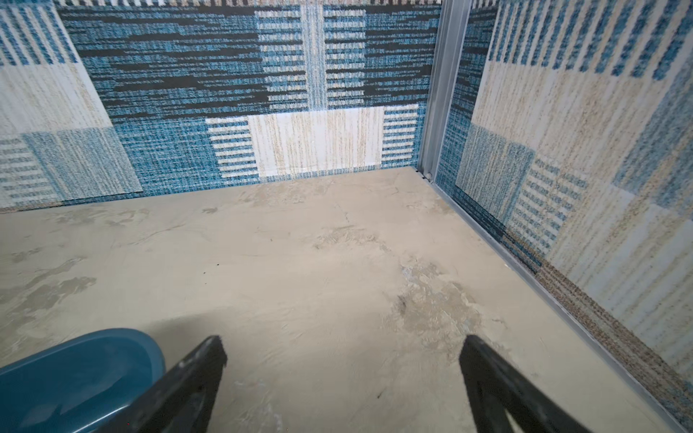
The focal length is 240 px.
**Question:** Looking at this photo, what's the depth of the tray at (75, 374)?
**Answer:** 0.156 m.

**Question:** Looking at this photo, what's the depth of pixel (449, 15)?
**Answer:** 0.401 m.

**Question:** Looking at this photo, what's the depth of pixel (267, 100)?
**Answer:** 0.427 m.

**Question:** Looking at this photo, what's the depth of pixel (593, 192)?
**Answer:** 0.250 m.

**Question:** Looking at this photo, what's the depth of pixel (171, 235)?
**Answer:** 0.337 m.

